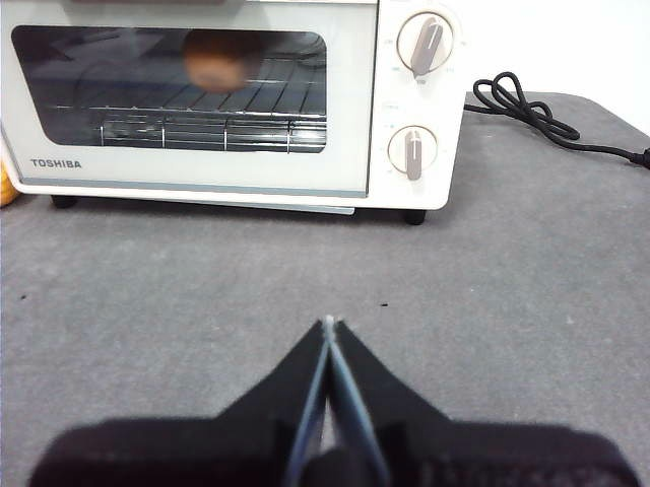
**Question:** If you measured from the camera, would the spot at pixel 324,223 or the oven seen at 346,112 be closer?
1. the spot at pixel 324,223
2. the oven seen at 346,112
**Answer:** 2. the oven seen at 346,112

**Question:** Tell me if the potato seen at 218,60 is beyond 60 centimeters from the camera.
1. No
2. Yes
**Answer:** 1. No

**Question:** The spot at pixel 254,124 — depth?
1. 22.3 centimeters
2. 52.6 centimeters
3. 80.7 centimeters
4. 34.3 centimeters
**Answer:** 4. 34.3 centimeters

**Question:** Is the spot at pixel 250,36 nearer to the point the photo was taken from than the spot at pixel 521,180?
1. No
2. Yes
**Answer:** 2. Yes

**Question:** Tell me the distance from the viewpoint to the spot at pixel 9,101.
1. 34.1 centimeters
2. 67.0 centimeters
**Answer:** 1. 34.1 centimeters

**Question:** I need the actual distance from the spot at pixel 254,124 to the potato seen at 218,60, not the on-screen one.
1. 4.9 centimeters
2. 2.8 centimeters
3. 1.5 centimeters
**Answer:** 1. 4.9 centimeters

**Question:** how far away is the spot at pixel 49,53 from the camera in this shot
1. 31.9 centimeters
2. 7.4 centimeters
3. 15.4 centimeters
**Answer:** 1. 31.9 centimeters

